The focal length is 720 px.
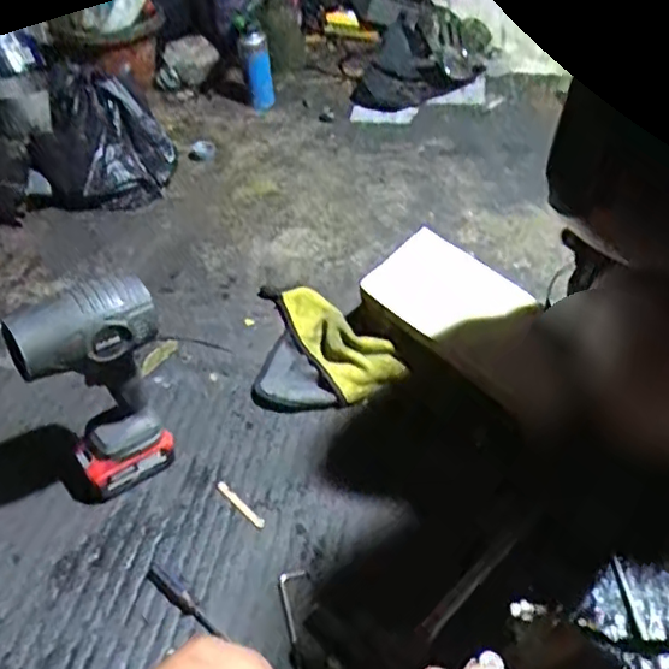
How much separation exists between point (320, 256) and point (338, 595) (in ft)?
1.833

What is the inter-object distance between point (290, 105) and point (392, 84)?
0.250m

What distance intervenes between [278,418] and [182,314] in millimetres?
242

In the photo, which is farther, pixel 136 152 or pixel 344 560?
pixel 136 152

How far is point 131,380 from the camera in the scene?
2.798ft

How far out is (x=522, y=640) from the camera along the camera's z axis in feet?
2.530

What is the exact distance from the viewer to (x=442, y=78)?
1624mm

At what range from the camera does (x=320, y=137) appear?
1.444 m

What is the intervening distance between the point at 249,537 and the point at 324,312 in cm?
35.9

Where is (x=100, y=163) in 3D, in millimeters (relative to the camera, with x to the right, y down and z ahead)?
(-406, -298, 1244)

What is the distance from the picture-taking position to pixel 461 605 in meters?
0.795

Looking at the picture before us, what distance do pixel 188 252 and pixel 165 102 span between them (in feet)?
1.708

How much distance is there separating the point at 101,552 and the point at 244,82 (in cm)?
104.5

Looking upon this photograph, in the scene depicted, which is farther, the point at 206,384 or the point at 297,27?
the point at 297,27

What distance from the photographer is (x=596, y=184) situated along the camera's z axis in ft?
2.301

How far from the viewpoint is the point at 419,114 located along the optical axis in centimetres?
154.4

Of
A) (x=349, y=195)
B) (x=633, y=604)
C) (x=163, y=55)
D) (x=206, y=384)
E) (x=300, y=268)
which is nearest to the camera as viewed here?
(x=633, y=604)

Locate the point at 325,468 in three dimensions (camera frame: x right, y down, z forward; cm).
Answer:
(-1.2, 17.7, 94.7)

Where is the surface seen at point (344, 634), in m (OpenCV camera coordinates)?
(0.011, 0.329, 0.784)

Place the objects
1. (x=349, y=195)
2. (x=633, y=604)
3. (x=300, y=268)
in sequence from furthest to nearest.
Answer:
(x=349, y=195) → (x=300, y=268) → (x=633, y=604)

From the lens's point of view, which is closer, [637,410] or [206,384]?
[637,410]

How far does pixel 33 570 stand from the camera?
83.0cm

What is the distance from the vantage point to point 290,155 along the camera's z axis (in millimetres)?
1378
